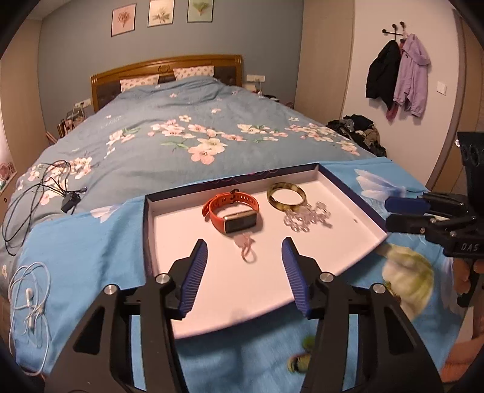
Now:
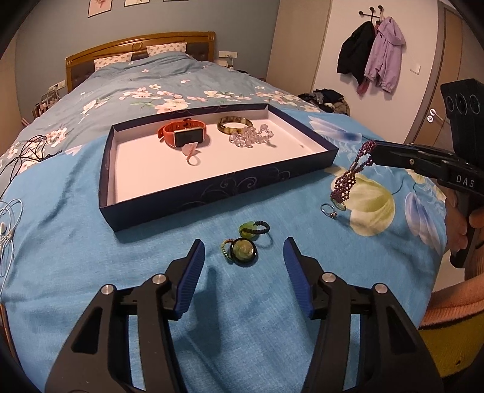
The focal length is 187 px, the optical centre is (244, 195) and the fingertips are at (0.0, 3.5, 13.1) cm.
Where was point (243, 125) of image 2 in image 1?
[295, 195]
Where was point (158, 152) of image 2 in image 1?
[205, 237]
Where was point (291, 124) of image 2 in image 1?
[344, 192]
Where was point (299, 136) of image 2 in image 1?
[353, 208]
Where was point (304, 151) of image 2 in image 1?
[359, 228]
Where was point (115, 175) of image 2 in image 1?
[158, 268]
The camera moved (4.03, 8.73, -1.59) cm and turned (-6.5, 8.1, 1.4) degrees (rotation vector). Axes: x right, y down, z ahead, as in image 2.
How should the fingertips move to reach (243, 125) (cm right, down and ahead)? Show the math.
In image 1: (295, 195)
Lens distortion: too large to triangulate
Estimated depth ~ 31.8 cm
Right of the camera ~ -0.2 cm
Down from the camera ~ -12.5 cm
From the fingertips = (right, down, depth) - fingertips = (-0.2, -12.5, 31.8) - (0.0, 3.5, 13.1) = (-0.2, -16.0, 18.7) cm
Would the fingertips close on that exact spot? no
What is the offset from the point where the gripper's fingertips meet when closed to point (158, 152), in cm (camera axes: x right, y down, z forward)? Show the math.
In image 1: (205, 237)
Lens distortion: too large to triangulate
Estimated depth ~ 22.9 cm
Right of the camera ~ -11.6 cm
Down from the camera ~ -5.8 cm
From the fingertips = (right, down, depth) - fingertips = (-11.6, -5.8, 22.9) - (0.0, 3.5, 13.1) = (-11.6, -9.3, 9.8) cm
Would the fingertips close on that exact spot? no
